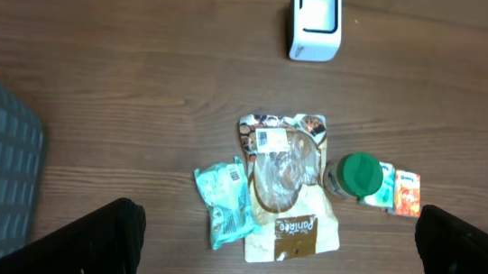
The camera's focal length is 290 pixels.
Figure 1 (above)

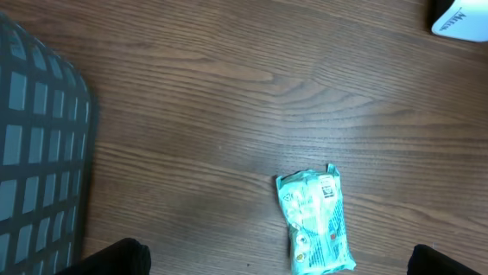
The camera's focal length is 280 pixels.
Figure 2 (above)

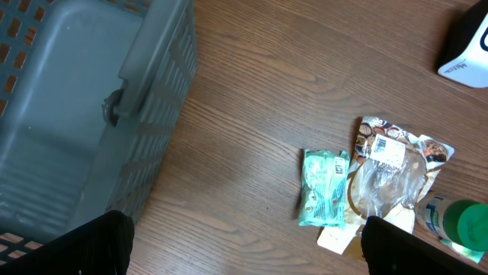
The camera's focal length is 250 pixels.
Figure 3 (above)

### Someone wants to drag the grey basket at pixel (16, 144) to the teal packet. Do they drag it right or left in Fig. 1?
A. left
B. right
B. right

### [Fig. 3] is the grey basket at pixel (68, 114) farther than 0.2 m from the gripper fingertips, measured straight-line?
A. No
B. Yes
B. Yes

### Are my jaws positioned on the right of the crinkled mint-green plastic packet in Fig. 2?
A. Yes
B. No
B. No

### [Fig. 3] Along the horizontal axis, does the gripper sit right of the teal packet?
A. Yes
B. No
B. No

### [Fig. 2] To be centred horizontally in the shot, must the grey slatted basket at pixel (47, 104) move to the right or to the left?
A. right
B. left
A. right

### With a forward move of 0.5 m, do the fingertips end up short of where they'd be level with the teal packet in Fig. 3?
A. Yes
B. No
B. No

